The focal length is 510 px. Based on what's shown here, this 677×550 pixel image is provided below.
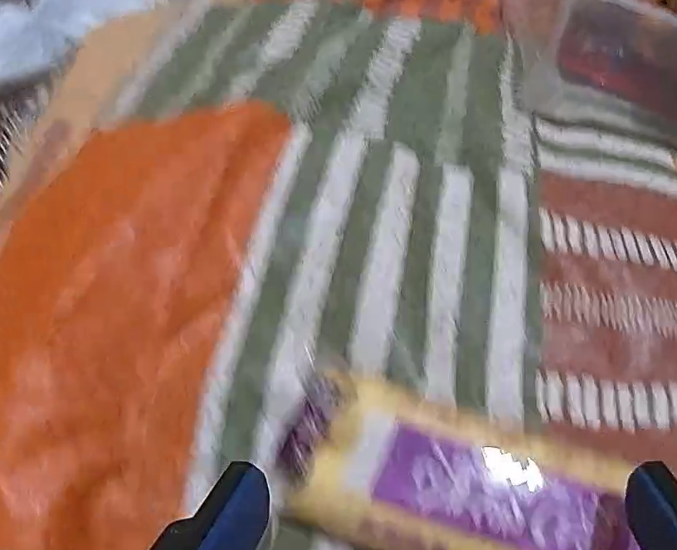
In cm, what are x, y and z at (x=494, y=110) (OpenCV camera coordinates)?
(7.4, -8.3, 23.5)

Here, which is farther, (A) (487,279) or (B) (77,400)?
(A) (487,279)

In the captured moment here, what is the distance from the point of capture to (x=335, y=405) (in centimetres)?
13.6

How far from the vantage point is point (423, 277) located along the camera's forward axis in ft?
0.583

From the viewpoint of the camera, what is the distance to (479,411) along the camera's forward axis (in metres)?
0.149

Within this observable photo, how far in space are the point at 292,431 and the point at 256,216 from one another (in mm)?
82

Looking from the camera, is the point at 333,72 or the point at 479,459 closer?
the point at 479,459

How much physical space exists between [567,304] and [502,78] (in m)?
0.142

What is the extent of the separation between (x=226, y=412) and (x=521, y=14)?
0.871 ft

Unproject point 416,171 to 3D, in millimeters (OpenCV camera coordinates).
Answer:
(31, -43, 208)

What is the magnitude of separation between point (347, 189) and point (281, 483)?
4.38 inches

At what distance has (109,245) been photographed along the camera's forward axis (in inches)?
7.04

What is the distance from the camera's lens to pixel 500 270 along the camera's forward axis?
181mm

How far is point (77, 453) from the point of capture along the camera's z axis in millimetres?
139

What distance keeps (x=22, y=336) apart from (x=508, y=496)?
17.0 cm

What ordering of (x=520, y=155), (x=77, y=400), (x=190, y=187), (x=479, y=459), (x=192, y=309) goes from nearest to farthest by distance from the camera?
(x=479, y=459)
(x=77, y=400)
(x=192, y=309)
(x=190, y=187)
(x=520, y=155)

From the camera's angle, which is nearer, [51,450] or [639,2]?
[51,450]

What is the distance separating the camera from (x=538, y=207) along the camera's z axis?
0.652ft

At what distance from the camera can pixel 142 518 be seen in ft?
0.427

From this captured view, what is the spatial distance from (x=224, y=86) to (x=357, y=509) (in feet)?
0.655

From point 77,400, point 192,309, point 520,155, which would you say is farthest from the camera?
point 520,155

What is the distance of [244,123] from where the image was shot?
0.207 m

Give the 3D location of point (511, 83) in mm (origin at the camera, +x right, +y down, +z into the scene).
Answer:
(88, -105, 249)
